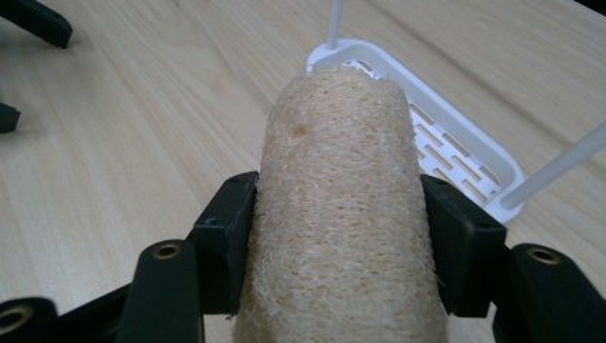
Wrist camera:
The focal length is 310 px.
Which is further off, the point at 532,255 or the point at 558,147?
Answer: The point at 558,147
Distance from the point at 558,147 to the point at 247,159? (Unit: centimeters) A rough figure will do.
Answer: 21 cm
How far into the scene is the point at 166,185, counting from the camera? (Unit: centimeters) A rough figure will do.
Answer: 18 cm
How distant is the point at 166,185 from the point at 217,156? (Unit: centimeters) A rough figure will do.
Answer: 3 cm
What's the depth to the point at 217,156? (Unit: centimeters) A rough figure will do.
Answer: 19 cm
